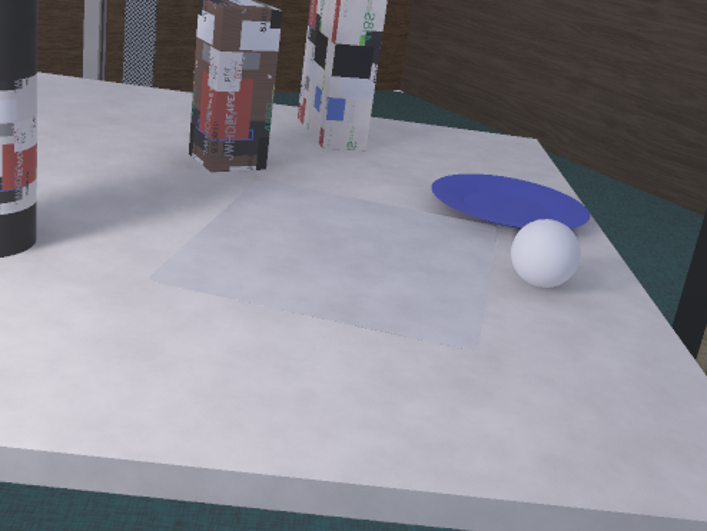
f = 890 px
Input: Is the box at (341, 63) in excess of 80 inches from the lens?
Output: no
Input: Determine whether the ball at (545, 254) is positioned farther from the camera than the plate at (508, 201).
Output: no
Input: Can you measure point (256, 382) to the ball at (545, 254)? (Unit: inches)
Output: 12.9 inches
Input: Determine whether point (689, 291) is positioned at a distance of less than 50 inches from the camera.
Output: no
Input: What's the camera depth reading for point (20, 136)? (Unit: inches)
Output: 29.4 inches
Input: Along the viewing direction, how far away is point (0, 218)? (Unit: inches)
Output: 29.9 inches
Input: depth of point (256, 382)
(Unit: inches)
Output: 25.3 inches
